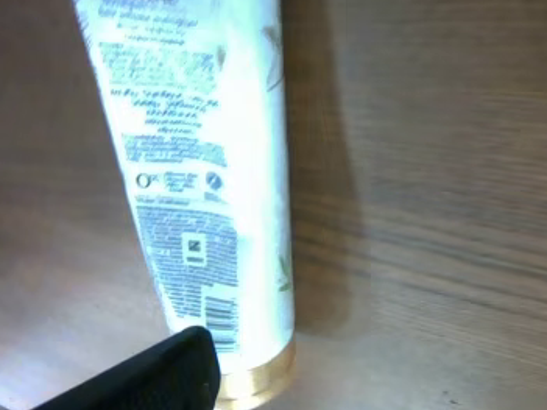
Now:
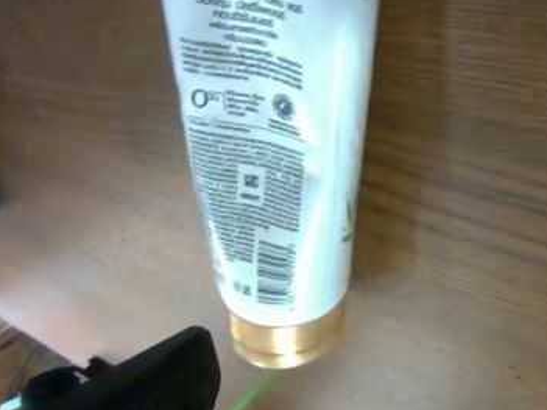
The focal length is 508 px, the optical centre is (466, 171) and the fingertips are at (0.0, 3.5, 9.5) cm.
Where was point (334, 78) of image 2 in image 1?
[253, 156]
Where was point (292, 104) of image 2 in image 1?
[221, 179]
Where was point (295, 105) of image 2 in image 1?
[223, 179]
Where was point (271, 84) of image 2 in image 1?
[202, 164]
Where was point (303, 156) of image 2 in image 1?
[234, 221]
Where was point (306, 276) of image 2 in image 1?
[249, 325]
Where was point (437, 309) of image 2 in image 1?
[378, 347]
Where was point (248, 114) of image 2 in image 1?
[186, 190]
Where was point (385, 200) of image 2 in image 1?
[316, 252]
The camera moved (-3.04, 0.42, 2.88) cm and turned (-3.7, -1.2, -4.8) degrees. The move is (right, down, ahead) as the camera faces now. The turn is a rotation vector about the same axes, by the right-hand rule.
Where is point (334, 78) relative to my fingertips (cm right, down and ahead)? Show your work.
Same point in image 1: (253, 156)
Lens distortion: small
With the camera's turn undone = (253, 156) rotated by (3.7, 1.2, 4.8) degrees = (268, 106)
Parallax in x = 268 - 334 = -66 px
Pixels from centre = 268 - 466 = -198 px
Depth = (focal length · move right - pixels from centre · move ahead) / parallax = (508 · (-3.04) - (-198) · 2.88) / (-66) = (-1544.32 - (-570.24)) / (-66) = -974.08 / (-66) = 14.8 cm
Right of the camera = (x - centre x) · depth / focal length = (334 - 466) · 14.8 / 508 = -3.8 cm
Down from the camera = (y - centre y) · depth / focal length = (78 - 171) · 14.8 / 508 = -2.7 cm
Offset = (right, down, depth) - fingertips = (-3.8, -2.7, 14.8) - (0.0, 3.5, 9.5) = (-3.8, -6.2, 5.3) cm
Would the fingertips close on that exact spot? no
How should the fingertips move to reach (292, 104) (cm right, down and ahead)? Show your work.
Same point in image 1: (221, 179)
Lens distortion: small
With the camera's turn undone = (221, 179) rotated by (3.7, 1.2, 4.8) degrees = (235, 126)
Parallax in x = 235 - 292 = -57 px
Pixels from centre = 235 - 466 = -231 px
Depth = (focal length · move right - pixels from centre · move ahead) / parallax = (508 · (-3.04) - (-231) · 2.88) / (-57) = (-1544.32 - (-665.28)) / (-57) = -879.04 / (-57) = 15.4 cm
Right of the camera = (x - centre x) · depth / focal length = (292 - 466) · 15.4 / 508 = -5.3 cm
Down from the camera = (y - centre y) · depth / focal length = (104 - 171) · 15.4 / 508 = -2.0 cm
Offset = (right, down, depth) - fingertips = (-5.3, -2.0, 15.4) - (0.0, 3.5, 9.5) = (-5.3, -5.5, 5.9) cm
Would the fingertips close on that exact spot? no
